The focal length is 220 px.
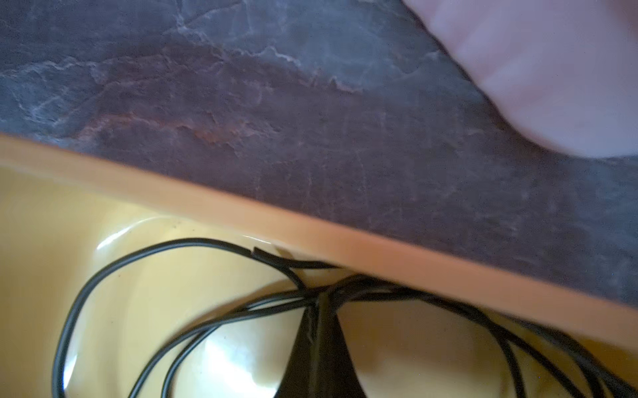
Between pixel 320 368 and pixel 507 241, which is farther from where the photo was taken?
pixel 507 241

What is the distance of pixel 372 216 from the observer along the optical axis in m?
0.102

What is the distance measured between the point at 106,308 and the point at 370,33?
0.571ft

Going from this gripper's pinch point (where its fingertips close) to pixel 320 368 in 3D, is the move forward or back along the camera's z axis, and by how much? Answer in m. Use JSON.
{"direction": "back", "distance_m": 0.032}

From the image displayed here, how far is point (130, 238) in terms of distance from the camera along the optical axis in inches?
4.16

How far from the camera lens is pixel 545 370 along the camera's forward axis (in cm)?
9.6

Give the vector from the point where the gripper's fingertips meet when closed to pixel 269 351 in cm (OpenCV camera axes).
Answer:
(-2.0, 1.7, 0.8)

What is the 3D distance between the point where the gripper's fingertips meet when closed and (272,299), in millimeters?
21

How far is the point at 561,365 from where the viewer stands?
9.6cm

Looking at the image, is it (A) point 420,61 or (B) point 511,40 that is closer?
(B) point 511,40

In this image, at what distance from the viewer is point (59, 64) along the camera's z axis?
0.115 m

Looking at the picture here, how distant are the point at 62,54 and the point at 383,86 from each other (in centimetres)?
16.4

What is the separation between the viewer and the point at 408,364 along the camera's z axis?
99 mm

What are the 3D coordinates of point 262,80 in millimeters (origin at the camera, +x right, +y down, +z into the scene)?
(-26, -51, 109)

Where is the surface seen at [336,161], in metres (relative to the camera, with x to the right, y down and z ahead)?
(0.010, -0.014, 0.105)

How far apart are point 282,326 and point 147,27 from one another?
6.04 inches

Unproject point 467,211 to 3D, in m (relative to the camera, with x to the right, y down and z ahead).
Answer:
(0.068, 0.008, 0.100)

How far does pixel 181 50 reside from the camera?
0.112 metres

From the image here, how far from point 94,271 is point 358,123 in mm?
140

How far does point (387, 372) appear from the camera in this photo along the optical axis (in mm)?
99

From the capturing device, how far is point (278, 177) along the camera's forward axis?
0.106 m

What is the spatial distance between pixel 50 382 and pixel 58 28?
0.163 m

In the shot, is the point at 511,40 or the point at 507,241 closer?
the point at 511,40

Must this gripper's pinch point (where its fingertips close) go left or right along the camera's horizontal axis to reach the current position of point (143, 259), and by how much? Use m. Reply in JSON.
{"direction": "left", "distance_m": 0.080}

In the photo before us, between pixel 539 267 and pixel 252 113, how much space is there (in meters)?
0.144
